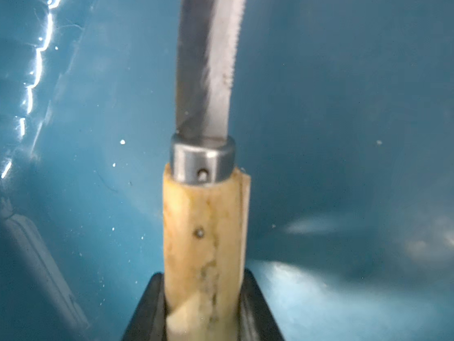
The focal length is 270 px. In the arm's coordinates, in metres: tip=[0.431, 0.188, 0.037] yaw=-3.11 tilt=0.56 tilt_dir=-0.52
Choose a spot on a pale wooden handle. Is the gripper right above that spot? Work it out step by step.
Pale wooden handle: pixel (205, 213)
Where the gripper would land: (203, 286)
Error right in the image ~ 0.011 m
Error up in the image ~ 0.037 m
Image right, in the arm's axes = (cos(yaw), sin(yaw)) = (cos(-3.11), sin(-3.11)) = (-1.000, -0.032)
Image up, in the arm's axes = (-sin(yaw), cos(yaw)) = (0.032, -1.000)
Move = error right * image right + error up * image up = 0.011 * (-1.000, -0.032) + 0.037 * (0.032, -1.000) = (-0.010, -0.037) m
New position = tip + move = (0.431, 0.188) + (-0.010, -0.037) = (0.421, 0.151) m
Distance to move = sqrt((-0.010)**2 + (-0.037)**2) = 0.038 m
Lined up (within 0.02 m)? 0.038 >= 0.02, so no
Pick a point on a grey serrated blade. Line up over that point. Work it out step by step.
Grey serrated blade: pixel (199, 89)
Where the gripper would land: (203, 286)
Error right in the image ~ 0.008 m
Error up in the image ~ 0.064 m
Image right, in the arm's axes = (cos(yaw), sin(yaw)) = (cos(-3.11), sin(-3.11)) = (-1.000, -0.032)
Image up, in the arm's axes = (-sin(yaw), cos(yaw)) = (0.032, -1.000)
Move = error right * image right + error up * image up = 0.008 * (-1.000, -0.032) + 0.064 * (0.032, -1.000) = (-0.006, -0.064) m
New position = tip + move = (0.431, 0.188) + (-0.006, -0.064) = (0.425, 0.124) m
Distance to move = sqrt((-0.006)**2 + (-0.064)**2) = 0.064 m
Lined up to begin with (within 0.02 m)? 0.064 >= 0.02, so no
